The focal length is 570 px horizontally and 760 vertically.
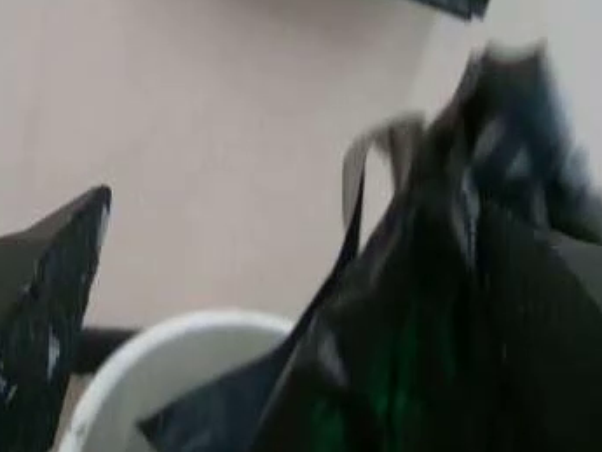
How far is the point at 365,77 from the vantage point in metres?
0.601

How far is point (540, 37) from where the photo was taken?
0.671m

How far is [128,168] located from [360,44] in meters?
0.250

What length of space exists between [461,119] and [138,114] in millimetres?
410

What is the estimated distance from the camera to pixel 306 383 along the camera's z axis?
15.0 centimetres

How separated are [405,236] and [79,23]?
1.296ft

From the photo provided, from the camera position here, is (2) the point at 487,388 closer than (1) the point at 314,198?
Yes

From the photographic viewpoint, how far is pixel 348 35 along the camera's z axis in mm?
571

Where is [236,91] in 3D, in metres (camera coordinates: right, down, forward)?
(-0.063, -0.097, 0.545)

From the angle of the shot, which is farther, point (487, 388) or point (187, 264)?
point (187, 264)

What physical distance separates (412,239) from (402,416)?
0.034 meters

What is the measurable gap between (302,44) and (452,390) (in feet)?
1.434

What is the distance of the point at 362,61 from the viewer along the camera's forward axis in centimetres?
59.0

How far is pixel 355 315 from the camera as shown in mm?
149

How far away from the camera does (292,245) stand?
664 millimetres

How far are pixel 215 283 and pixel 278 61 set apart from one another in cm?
20.6

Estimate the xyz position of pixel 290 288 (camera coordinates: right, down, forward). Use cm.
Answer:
(-1.4, 5.8, 69.4)

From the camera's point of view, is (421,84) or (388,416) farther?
(421,84)

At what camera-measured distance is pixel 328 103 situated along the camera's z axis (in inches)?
23.43

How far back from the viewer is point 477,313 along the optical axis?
0.146 meters

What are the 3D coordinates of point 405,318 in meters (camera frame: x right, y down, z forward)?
(0.026, 0.018, 0.148)
